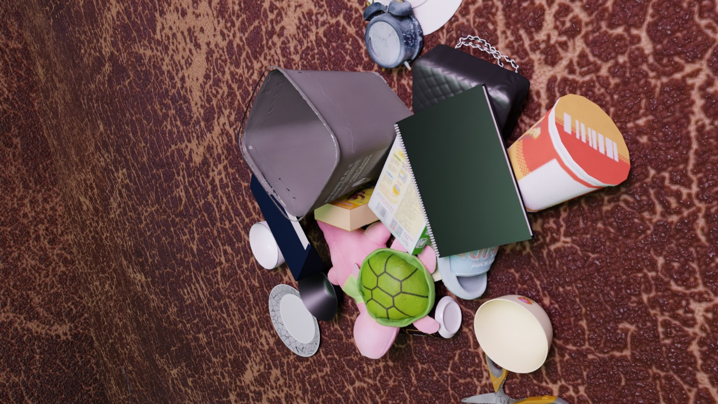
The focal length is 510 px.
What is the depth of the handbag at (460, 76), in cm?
75.0
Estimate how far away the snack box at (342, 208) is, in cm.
93.3
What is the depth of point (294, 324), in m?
1.261
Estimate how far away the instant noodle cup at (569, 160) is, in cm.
66.9
